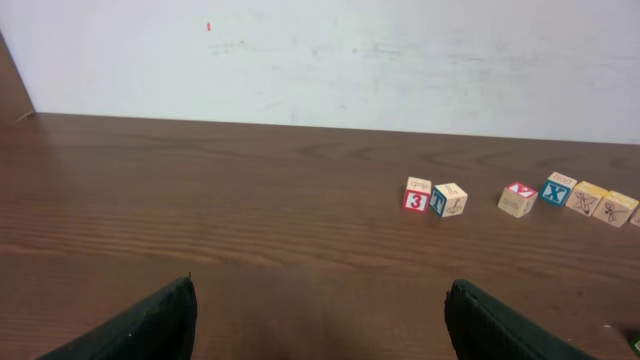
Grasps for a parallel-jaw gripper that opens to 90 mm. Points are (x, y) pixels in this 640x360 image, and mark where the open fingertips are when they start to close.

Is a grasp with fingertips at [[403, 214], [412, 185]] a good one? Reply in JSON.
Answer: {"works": true}

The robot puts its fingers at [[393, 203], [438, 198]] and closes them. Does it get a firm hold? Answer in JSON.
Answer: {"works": false, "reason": "blocked"}

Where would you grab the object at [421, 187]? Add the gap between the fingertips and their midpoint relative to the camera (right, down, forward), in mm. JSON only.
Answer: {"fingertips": [[389, 206], [433, 191]], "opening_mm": 75, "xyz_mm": [116, 24, 418]}

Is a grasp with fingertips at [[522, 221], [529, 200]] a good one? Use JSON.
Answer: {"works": true}

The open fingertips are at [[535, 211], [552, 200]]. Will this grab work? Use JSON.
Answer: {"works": false, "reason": "finger_hits_object"}

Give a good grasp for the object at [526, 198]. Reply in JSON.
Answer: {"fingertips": [[505, 216], [540, 206]]}

